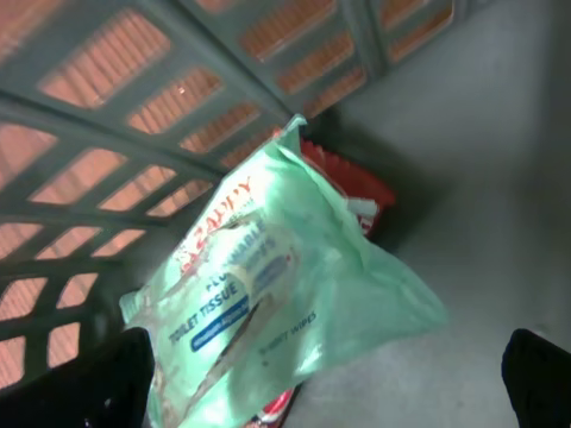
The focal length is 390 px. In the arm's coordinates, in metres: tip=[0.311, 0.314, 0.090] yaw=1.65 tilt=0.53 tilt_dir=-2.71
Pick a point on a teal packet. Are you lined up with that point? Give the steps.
Teal packet: pixel (276, 296)
Spot straight below the gripper: (325, 345)
Error right in the picture: about -0.015 m
Error up in the picture: about 0.011 m
Picture right, in the arm's axes = (cos(yaw), sin(yaw)) = (cos(1.65), sin(1.65)) = (-0.079, 0.997)
Picture up, in the arm's axes = (-sin(yaw), cos(yaw)) = (-0.997, -0.079)
Move = error right * picture right + error up * picture up = -0.015 * (-0.079, 0.997) + 0.011 * (-0.997, -0.079) = (-0.010, -0.016) m
Goal = tip + move = (0.311, 0.314) + (-0.010, -0.016) = (0.301, 0.298) m
Length of the move = sqrt((-0.010)^2 + (-0.016)^2) = 0.019 m
Lined up (within 0.02 m)? 0.019 < 0.02, so yes
